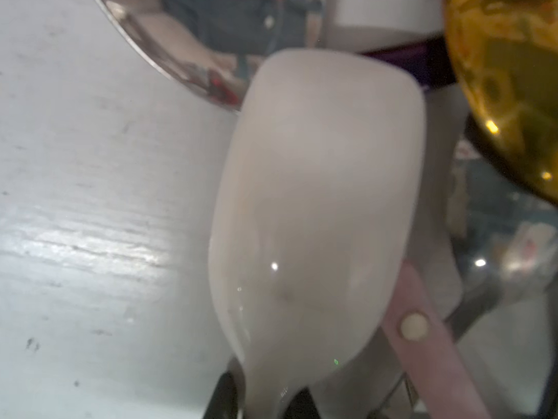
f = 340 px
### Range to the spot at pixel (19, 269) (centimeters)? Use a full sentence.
The z-distance from the camera to the spot at pixel (19, 269) is 7.9 cm.

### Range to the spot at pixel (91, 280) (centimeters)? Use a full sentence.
The z-distance from the camera to the spot at pixel (91, 280) is 8.1 cm.

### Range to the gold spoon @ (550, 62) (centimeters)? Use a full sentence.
The z-distance from the camera to the gold spoon @ (550, 62) is 6.4 cm.

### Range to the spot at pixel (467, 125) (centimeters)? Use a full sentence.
The z-distance from the camera to the spot at pixel (467, 125) is 7.4 cm.

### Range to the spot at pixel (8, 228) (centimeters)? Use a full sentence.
The z-distance from the camera to the spot at pixel (8, 228) is 7.5 cm.

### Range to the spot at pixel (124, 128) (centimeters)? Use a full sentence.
The z-distance from the camera to the spot at pixel (124, 128) is 7.0 cm.

